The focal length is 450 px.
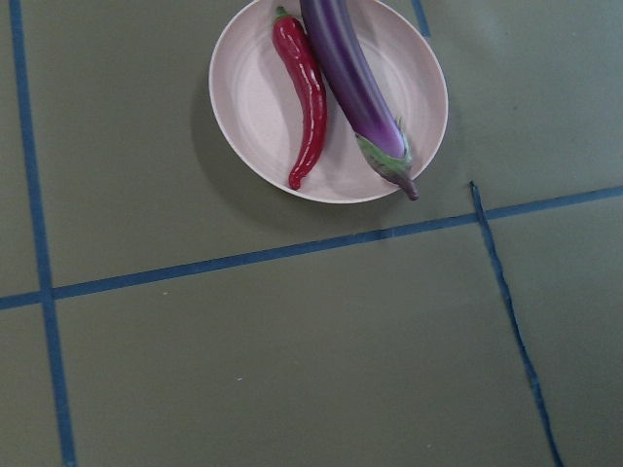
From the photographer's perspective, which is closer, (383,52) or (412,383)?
(412,383)

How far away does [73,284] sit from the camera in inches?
14.90

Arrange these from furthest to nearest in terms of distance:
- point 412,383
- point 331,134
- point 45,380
point 331,134, point 412,383, point 45,380

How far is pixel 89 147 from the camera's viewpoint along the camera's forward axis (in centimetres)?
40.6

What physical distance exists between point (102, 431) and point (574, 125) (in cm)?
55.0

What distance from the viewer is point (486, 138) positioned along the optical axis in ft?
1.556

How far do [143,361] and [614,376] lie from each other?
0.438 meters

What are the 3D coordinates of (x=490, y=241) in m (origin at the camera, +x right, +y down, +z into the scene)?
(0.176, 0.006, 0.449)

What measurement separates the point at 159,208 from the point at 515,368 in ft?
1.177

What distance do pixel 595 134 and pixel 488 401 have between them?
31.6 centimetres

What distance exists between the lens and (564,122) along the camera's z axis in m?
0.496

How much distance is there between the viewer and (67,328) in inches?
14.58

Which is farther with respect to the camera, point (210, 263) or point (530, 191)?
point (530, 191)

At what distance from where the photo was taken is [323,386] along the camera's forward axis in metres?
0.392

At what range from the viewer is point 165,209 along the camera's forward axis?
1.328 ft

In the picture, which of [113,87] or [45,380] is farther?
[113,87]

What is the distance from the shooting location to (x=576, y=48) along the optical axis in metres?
0.523

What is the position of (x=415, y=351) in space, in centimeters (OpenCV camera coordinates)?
(9.4, 10.5, 41.1)

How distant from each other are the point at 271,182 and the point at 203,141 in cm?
8.1

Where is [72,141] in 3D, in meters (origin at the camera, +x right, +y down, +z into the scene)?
(-0.214, -0.085, 0.405)

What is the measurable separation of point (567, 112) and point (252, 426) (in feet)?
1.510

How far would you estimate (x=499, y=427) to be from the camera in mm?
408

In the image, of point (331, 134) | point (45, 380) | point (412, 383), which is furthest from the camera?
point (331, 134)
